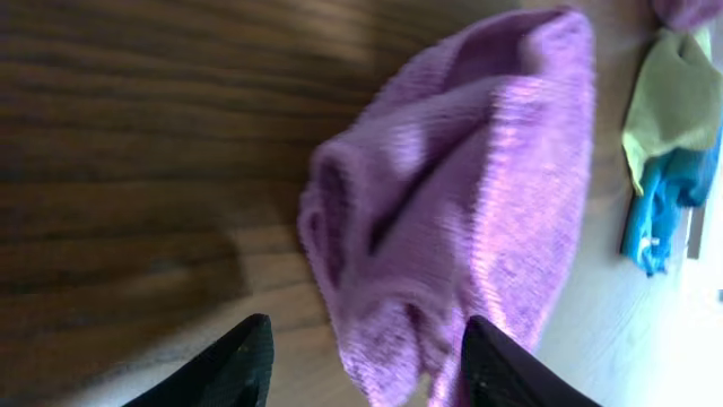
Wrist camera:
In gripper-forward terms, how far away is the blue cloth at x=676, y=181 from the tips?

11 inches or so.

Left or right of the gripper: the blue cloth?

Right, no doubt.

